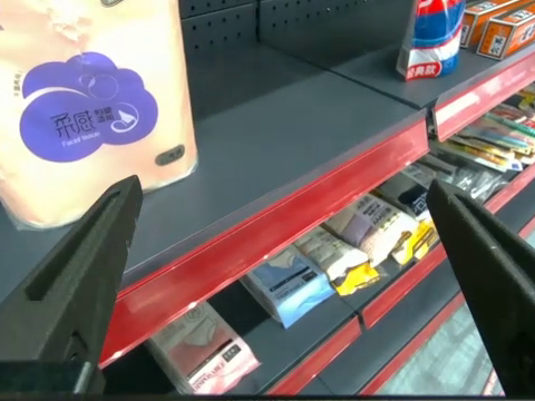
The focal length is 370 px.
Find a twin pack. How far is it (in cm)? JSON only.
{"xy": [285, 283], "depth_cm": 67.8}
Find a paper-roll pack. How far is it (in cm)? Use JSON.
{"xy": [50, 76], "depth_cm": 21.8}
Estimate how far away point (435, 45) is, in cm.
41.9
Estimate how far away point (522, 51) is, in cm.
48.5
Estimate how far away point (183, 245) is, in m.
0.263
